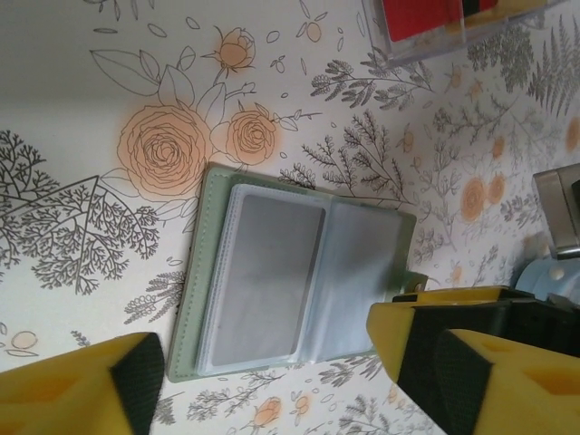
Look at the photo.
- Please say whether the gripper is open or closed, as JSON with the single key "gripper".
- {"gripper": "open"}
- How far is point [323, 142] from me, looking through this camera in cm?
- 19.9cm
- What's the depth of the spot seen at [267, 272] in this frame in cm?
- 18.1cm
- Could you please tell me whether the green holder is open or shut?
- The green holder is lying open.
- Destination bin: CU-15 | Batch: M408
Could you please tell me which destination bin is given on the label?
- Bin CU-15
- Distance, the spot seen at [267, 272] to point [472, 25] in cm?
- 17.4cm
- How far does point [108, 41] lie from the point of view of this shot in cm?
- 13.1cm
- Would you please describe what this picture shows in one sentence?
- A green holder with plastic sleeves lies open on a surface with a floral pattern, with yellow and black gripper parts at the bottom and a clear plastic container with something red in it at the top right.
